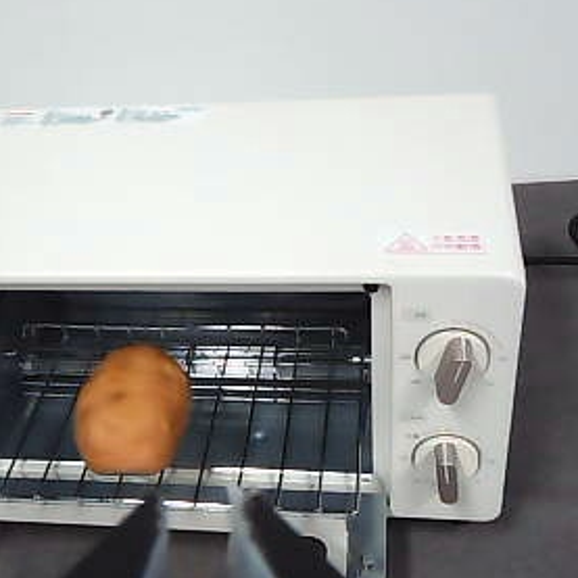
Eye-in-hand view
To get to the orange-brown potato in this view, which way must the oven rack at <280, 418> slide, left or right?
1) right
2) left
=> 2
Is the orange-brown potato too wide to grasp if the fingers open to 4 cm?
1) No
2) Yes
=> 2
